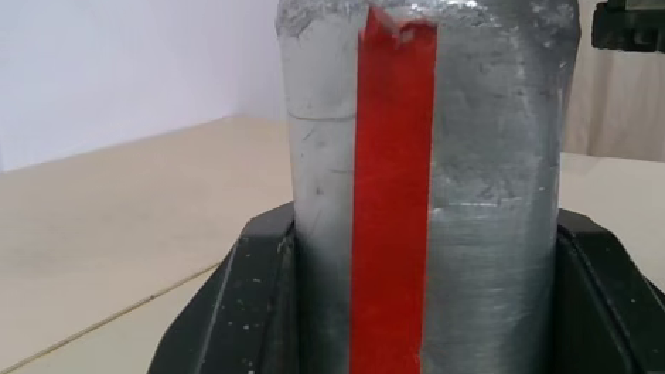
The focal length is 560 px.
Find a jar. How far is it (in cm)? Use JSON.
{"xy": [422, 200], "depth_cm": 6.6}
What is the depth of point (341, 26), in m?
0.066
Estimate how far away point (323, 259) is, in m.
0.077
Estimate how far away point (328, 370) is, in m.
0.081
